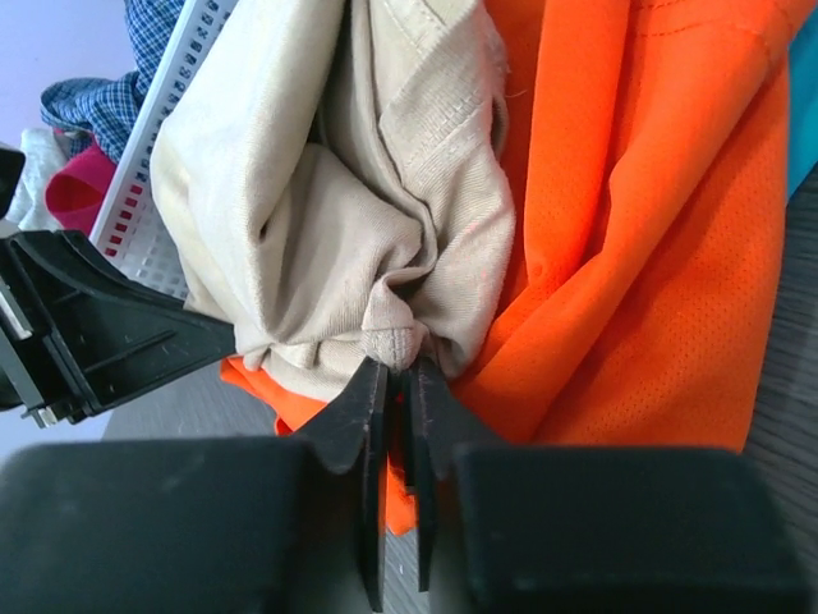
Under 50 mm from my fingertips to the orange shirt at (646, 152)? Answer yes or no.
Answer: no
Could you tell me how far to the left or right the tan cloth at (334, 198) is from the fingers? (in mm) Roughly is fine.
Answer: left: 19 mm
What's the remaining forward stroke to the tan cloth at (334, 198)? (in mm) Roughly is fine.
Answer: approximately 33 mm
